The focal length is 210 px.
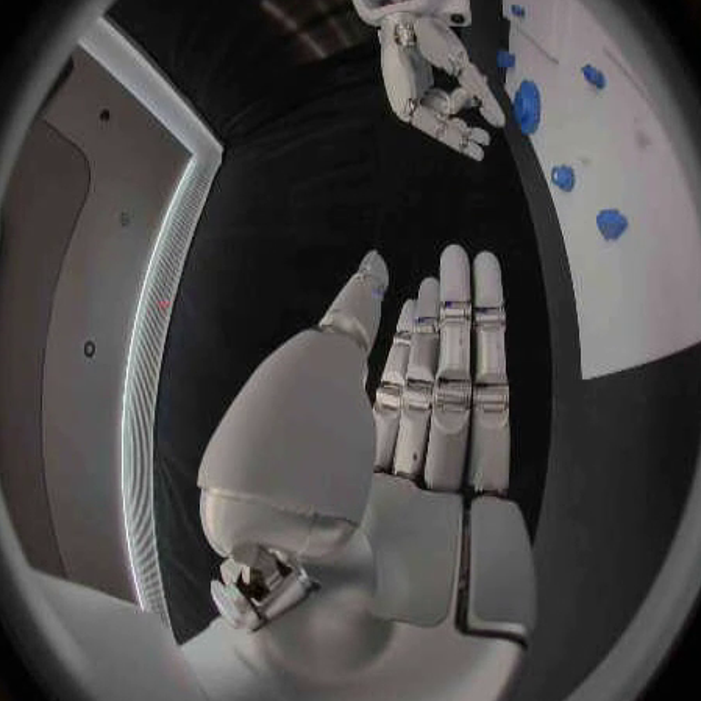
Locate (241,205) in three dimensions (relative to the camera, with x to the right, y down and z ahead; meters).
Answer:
(-0.632, -0.670, 1.038)

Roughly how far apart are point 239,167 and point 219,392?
128.1cm

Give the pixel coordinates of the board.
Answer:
(644, 269)

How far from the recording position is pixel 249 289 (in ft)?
2.744

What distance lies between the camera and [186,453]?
29.90 inches

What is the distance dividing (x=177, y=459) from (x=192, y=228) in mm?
1255

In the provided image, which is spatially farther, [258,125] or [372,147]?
[258,125]

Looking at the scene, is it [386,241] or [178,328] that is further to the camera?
[178,328]

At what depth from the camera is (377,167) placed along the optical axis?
75.8cm

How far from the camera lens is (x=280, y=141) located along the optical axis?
1090mm

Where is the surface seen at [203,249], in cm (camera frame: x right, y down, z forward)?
(-89.9, -49.6, 107.8)

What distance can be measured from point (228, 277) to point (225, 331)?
0.237 m

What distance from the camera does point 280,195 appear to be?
0.925 metres

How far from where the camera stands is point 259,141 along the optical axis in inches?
47.29

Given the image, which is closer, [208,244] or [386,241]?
[386,241]

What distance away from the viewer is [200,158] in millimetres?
1200

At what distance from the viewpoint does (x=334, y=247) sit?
73.5 cm

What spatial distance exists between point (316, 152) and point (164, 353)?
4.099 ft
